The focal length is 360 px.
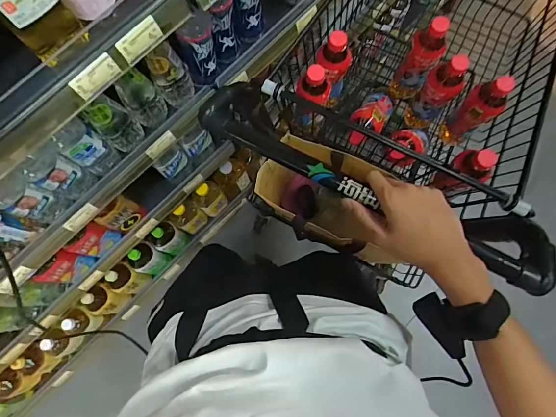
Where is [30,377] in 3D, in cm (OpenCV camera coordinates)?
(-72.9, 49.6, 106.8)

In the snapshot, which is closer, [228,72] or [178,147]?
[228,72]

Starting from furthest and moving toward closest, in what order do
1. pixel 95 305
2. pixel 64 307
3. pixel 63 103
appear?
pixel 95 305 > pixel 64 307 > pixel 63 103

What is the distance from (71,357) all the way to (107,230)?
0.600m

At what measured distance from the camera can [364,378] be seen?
0.353 meters

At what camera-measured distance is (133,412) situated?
36.3 cm

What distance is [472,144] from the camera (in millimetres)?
787

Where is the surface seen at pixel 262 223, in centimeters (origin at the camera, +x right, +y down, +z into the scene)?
(-5.9, 5.7, 138.7)

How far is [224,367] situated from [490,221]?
0.500 m

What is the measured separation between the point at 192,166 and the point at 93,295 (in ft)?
1.636

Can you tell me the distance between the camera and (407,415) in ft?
1.088

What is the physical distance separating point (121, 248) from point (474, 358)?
862 millimetres

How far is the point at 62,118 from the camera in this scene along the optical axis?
50.4 cm

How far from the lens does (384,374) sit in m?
0.352

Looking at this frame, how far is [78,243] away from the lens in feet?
2.683

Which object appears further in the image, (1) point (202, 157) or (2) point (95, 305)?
(2) point (95, 305)

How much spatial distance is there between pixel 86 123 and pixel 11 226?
22.0 cm

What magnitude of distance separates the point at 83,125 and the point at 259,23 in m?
0.412

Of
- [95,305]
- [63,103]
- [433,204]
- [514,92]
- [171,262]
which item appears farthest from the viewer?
[171,262]

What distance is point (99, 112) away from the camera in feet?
1.956

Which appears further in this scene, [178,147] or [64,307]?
[64,307]

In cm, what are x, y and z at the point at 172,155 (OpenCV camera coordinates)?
(-24.7, -12.5, 85.1)

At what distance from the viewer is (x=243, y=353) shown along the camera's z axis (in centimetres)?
36.5
